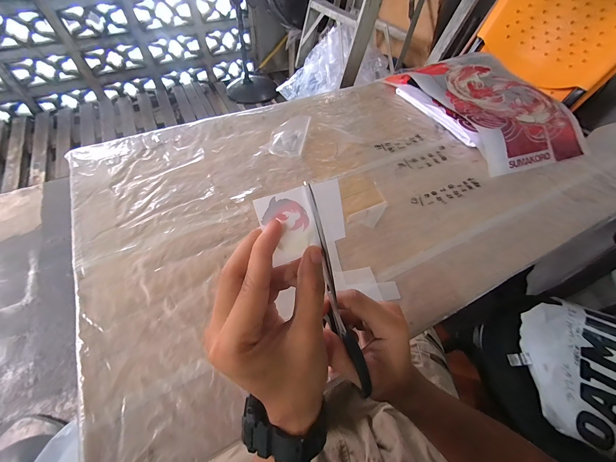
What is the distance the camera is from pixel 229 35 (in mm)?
2100

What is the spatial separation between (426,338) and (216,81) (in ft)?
8.232

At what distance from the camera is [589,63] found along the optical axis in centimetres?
84.7

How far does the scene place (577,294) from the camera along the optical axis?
2.448 ft

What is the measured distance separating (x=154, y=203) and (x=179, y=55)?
7.265ft

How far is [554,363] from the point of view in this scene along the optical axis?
596 mm

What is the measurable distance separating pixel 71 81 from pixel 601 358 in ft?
9.886

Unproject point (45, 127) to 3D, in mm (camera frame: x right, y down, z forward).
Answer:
(-1806, -712, 1796)

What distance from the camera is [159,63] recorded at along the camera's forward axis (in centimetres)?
202.2

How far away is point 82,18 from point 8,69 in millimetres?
568

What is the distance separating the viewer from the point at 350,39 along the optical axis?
1.153 meters

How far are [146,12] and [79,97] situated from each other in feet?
2.621

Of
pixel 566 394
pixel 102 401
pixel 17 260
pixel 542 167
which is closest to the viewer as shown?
pixel 102 401

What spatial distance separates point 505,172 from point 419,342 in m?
0.399

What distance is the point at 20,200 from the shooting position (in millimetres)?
1428

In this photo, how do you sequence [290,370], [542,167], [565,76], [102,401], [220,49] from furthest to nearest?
[220,49] > [565,76] > [542,167] > [102,401] > [290,370]

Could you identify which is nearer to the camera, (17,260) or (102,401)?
(102,401)

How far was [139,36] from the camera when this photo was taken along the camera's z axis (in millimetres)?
1869

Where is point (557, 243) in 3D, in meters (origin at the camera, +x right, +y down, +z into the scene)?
(0.398, 0.020, 0.416)

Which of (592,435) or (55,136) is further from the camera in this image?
(55,136)

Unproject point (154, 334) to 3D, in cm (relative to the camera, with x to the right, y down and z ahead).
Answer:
(-18.9, 12.7, 32.2)

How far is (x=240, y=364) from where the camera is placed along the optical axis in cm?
15.3

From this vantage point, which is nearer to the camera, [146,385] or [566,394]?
[146,385]
